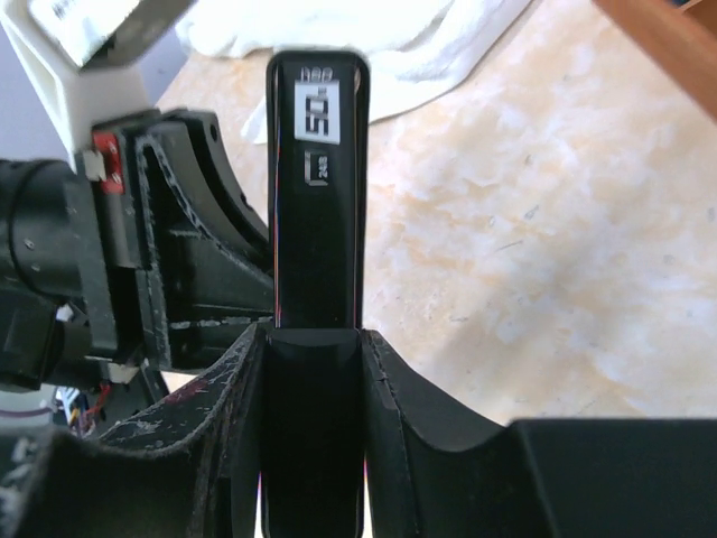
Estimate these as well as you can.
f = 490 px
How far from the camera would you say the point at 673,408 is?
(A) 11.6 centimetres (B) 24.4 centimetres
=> B
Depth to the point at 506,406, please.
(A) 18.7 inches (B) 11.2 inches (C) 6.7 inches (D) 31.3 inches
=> B
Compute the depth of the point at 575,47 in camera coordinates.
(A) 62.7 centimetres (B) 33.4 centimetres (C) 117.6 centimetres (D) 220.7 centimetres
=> B
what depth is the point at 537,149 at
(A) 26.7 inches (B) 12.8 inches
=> B
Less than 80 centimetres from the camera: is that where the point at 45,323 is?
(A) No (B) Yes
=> B
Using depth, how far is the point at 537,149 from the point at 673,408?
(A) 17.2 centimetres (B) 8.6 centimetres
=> A
